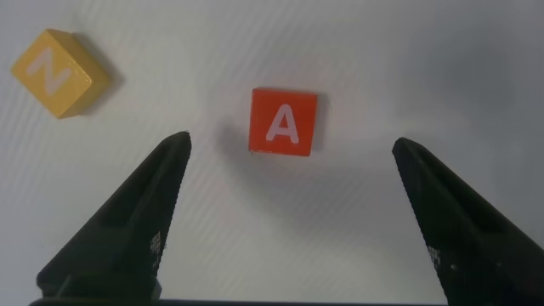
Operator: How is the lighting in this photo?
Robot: The lighting is soft and a little dim, with faint shadows on the surface.
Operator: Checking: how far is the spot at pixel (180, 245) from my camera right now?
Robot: Roughly 16.7cm.
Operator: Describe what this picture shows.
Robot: An orange-red block with the letter A sits between two black gripper fingers on a pale surface, with a yellow block marked with a letter at the upper left.
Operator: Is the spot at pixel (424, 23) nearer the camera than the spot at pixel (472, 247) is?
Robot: No
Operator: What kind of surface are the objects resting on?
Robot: A plain, light grey or white surface
